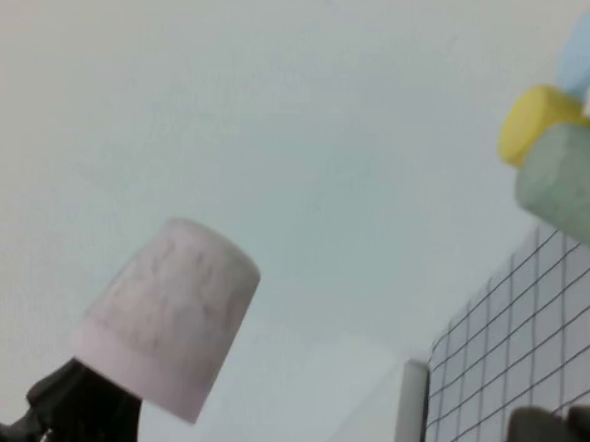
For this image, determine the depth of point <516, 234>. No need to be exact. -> The distance between the lens and point <516, 234> is 83 centimetres.
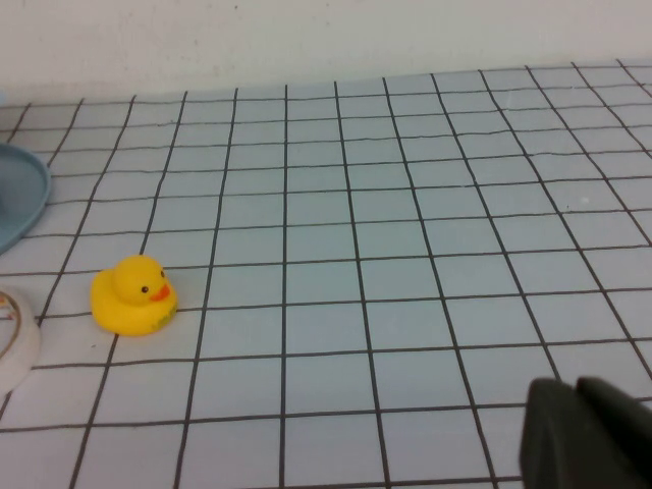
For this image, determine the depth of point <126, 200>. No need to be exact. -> The distance between the lens and point <126, 200> is 48 centimetres.
